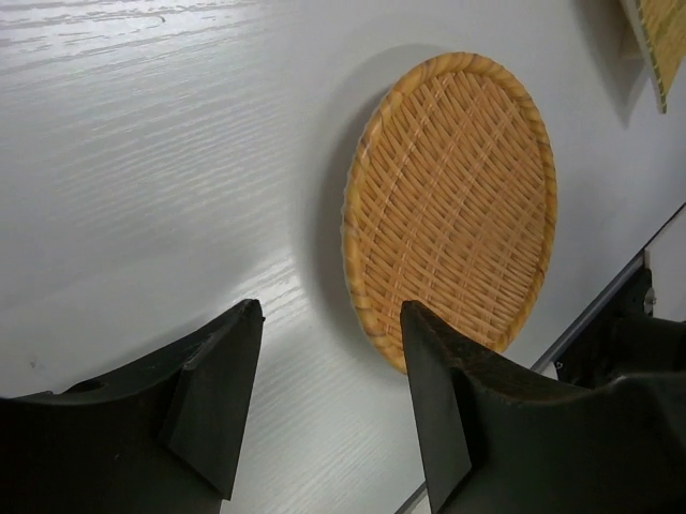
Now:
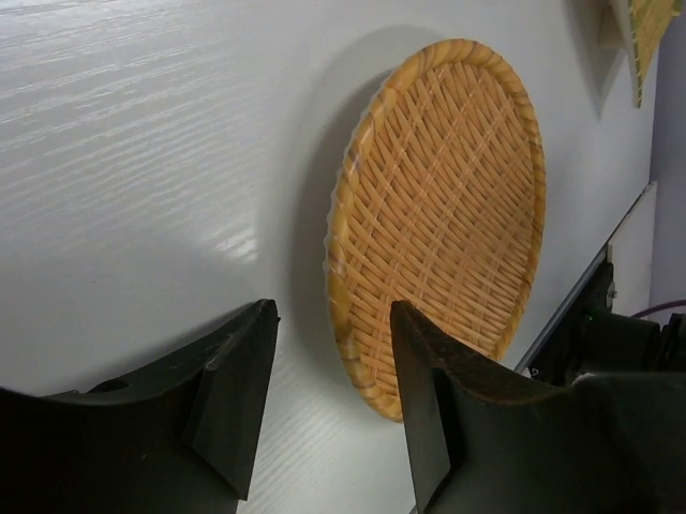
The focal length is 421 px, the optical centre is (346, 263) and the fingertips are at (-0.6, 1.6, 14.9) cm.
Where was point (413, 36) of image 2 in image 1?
[421, 52]
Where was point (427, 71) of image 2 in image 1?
[430, 78]
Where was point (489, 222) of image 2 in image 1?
[500, 212]
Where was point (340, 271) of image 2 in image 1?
[354, 234]
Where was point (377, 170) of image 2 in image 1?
[388, 157]
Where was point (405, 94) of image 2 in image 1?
[411, 97]
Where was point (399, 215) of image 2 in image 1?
[410, 198]
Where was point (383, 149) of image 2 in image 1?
[392, 141]
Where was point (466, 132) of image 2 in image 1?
[473, 131]
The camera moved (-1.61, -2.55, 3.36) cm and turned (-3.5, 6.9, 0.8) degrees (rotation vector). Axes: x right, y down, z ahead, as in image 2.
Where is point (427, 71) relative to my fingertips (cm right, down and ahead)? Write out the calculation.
Same point in image 1: (430, 78)
Lens distortion: small
With the camera's turn undone = (430, 78) rotated by (3.5, -6.9, -0.8) degrees = (377, 49)
Parallax in x = 377 - 427 = -50 px
Pixels from centre = 377 - 346 = 31 px
Depth = (focal length · move right - pixels from centre · move ahead) / parallax = (421 · (-1.61) - 31 · 3.36) / (-50) = (-677.81 - 104.16) / (-50) = -781.97 / (-50) = 15.6 cm
Right of the camera = (x - centre x) · depth / focal length = (427 - 346) · 15.6 / 421 = 3.0 cm
Down from the camera = (y - centre y) · depth / focal length = (71 - 263) · 15.6 / 421 = -7.1 cm
From the fingertips = (right, down, depth) - fingertips = (3.0, -7.1, 15.6) - (-0.6, 1.6, 14.9) = (3.6, -8.7, 0.7) cm
If I closed now, would that point be between the fingertips? no
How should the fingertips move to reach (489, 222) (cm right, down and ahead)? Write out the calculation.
Same point in image 1: (500, 212)
Lens distortion: small
With the camera's turn undone = (500, 212) rotated by (3.5, -6.9, -0.8) degrees = (445, 186)
Parallax in x = 445 - 489 = -44 px
Pixels from centre = 445 - 346 = 99 px
Depth = (focal length · move right - pixels from centre · move ahead) / parallax = (421 · (-1.61) - 99 · 3.36) / (-44) = (-677.81 - 332.64) / (-44) = -1010.45 / (-44) = 23.0 cm
Right of the camera = (x - centre x) · depth / focal length = (489 - 346) · 23.0 / 421 = 7.8 cm
Down from the camera = (y - centre y) · depth / focal length = (222 - 263) · 23.0 / 421 = -2.2 cm
From the fingertips = (right, down, depth) - fingertips = (7.8, -2.2, 23.0) - (-0.6, 1.6, 14.9) = (8.4, -3.8, 8.1) cm
If I closed now, would that point be between the fingertips? no
